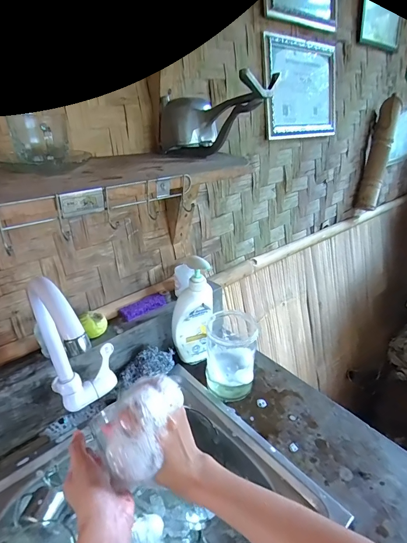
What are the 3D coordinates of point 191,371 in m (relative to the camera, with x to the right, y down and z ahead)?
(-0.026, 0.220, 0.714)

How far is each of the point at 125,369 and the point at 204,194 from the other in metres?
0.45

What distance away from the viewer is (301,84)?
96.9cm

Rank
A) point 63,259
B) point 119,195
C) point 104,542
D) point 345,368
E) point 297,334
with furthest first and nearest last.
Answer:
1. point 345,368
2. point 297,334
3. point 63,259
4. point 119,195
5. point 104,542

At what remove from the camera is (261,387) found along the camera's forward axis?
0.67 meters

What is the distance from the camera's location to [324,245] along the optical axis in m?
1.24

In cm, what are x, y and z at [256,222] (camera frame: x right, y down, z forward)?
(16.1, -14.7, 97.9)

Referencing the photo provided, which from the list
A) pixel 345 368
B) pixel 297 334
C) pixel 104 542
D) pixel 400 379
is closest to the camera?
pixel 104 542

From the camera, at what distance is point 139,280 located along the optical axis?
2.423 feet

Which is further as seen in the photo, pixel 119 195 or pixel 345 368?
pixel 345 368

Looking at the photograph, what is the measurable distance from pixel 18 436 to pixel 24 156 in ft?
1.52

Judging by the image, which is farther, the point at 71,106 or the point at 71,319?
the point at 71,106

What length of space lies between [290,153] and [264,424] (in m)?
0.79

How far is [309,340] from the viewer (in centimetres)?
122.1

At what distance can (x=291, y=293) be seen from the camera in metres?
1.13

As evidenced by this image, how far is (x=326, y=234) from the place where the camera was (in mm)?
1217

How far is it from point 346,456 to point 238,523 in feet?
0.99

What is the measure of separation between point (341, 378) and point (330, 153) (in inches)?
35.40

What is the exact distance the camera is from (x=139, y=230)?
2.338 feet

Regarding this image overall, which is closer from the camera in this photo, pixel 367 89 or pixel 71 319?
pixel 71 319

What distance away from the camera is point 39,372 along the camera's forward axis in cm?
56.0

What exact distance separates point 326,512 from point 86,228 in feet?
2.02

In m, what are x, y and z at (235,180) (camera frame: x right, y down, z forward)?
(0.087, -0.245, 0.875)
